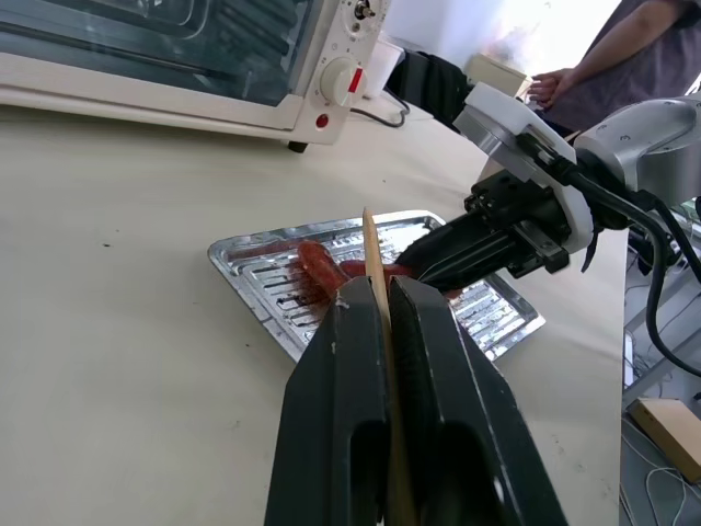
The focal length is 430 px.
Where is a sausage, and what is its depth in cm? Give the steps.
Position in the image: (320, 265)
Edges: (310, 275), (331, 257)
Size in the image = sqrt((331 - 310)^2 + (275 - 257)^2) = 28 px
Physical size: about 1.6 cm
Depth = focal length * physical size / size in the image = 430 * 1.6 / 28 = 24.6 cm
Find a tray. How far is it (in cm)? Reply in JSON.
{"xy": [259, 265], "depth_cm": 24.3}
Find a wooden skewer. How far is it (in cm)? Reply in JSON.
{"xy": [402, 510], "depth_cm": 6.3}
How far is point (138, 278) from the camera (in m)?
0.21
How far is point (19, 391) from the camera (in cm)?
15.4
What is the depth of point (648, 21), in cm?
106.8
